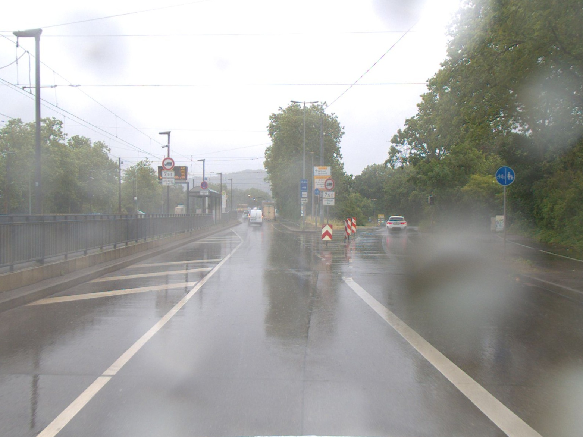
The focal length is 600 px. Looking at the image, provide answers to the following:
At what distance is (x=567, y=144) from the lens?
111ft

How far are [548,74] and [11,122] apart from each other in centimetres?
6085

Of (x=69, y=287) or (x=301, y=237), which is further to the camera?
(x=301, y=237)

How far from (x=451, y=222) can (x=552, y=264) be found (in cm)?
3889

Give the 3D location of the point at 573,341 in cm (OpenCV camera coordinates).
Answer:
(359, 149, 774)

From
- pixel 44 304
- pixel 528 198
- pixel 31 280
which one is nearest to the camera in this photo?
pixel 44 304

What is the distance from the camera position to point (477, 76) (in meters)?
26.0

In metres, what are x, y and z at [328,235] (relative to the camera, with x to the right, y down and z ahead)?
(1.83, 0.77, 29.50)

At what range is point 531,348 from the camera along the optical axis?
23.6 ft

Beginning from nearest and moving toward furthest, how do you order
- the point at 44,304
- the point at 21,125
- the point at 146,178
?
the point at 44,304, the point at 146,178, the point at 21,125

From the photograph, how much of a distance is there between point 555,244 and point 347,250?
36.3ft

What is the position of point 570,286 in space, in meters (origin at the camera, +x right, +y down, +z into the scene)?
(5.74, 1.34, 12.49)

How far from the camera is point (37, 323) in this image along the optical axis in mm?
11753

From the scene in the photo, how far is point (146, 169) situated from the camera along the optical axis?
2795cm

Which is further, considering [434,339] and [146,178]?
[146,178]

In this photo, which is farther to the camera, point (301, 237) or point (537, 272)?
point (301, 237)

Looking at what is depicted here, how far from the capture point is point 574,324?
8991mm

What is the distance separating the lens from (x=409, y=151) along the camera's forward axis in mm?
65184

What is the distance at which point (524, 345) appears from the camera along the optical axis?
24.0 ft

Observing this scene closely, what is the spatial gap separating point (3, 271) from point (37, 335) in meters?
2.01

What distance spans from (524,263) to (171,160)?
1679 centimetres

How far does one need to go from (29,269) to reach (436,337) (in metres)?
7.44

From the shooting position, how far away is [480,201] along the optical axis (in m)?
53.3
